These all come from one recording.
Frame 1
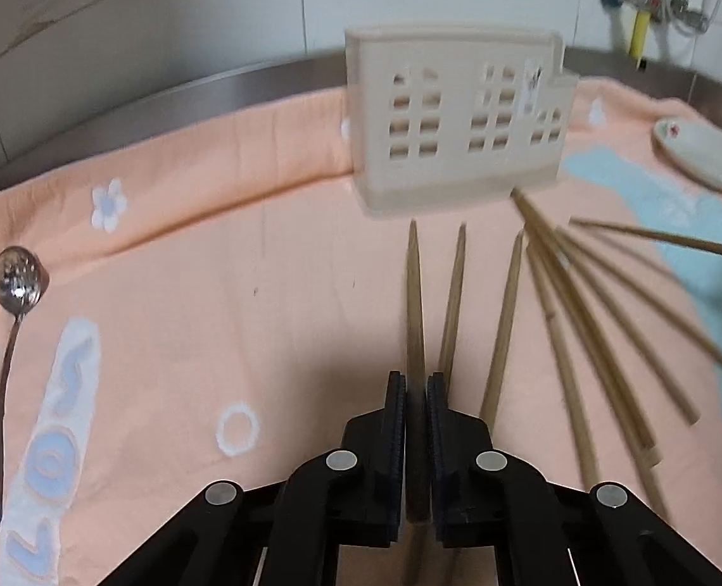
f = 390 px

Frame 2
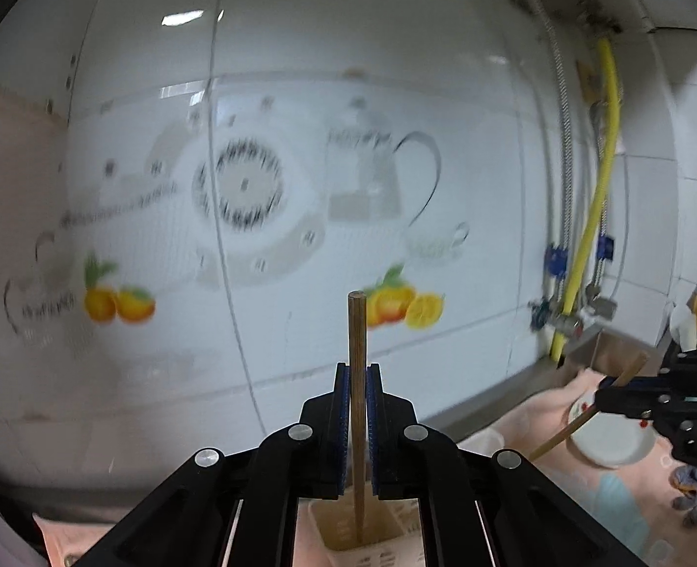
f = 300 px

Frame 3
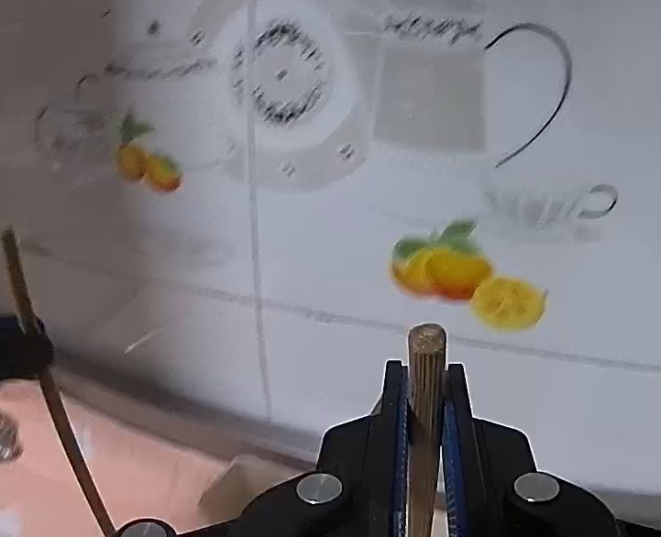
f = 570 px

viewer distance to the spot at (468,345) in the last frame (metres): 0.36
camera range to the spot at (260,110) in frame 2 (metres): 0.19
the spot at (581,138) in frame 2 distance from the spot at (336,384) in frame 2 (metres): 0.53
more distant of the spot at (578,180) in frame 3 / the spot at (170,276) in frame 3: spot at (170,276) in frame 3
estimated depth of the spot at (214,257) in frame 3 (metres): 0.41
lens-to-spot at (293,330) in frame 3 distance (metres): 0.41
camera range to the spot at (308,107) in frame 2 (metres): 0.20
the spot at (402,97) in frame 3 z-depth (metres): 0.31
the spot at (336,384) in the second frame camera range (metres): 0.11
